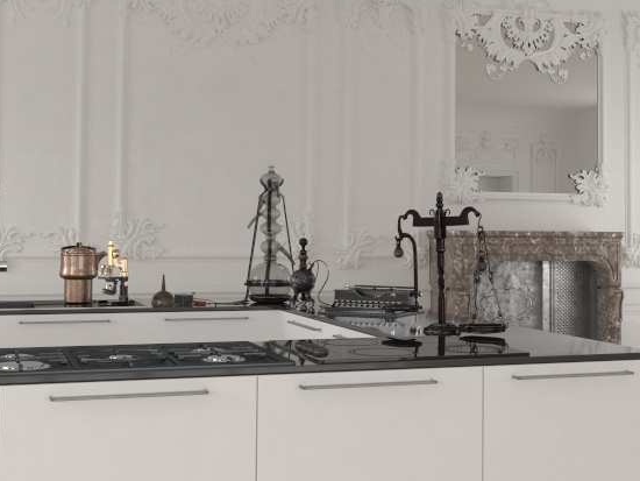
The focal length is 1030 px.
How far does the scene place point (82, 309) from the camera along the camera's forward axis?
4478mm

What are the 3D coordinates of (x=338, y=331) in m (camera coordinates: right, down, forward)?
(0.07, 0.35, 3.96)

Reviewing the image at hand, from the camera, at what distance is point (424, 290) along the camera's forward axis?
26.6 ft

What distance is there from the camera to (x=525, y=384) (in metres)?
2.85

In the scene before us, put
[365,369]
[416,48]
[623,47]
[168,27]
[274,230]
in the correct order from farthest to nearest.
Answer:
[623,47], [416,48], [168,27], [274,230], [365,369]

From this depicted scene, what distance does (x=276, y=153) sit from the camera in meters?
7.77

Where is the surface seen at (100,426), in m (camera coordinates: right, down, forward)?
(-0.52, 0.44, 2.50)

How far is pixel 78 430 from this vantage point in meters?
2.48

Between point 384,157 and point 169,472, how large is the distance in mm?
5695

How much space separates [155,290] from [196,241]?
0.46 metres

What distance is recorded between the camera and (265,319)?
15.5 ft

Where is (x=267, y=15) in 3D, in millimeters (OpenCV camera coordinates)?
(-400, -1699, 7719)

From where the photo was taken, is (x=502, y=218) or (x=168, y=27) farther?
(x=502, y=218)

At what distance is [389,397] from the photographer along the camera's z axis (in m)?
2.73

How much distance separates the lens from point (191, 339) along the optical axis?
4.62 metres

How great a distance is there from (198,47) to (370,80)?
138cm

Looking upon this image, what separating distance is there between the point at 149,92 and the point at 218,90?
51 centimetres

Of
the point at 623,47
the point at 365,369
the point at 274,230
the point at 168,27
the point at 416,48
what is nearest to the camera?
the point at 365,369

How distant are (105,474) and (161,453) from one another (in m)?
0.14

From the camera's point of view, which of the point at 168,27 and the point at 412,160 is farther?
the point at 412,160

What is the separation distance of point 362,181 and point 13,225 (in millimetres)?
2602

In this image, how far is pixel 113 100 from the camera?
740cm

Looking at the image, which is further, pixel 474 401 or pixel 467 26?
pixel 467 26
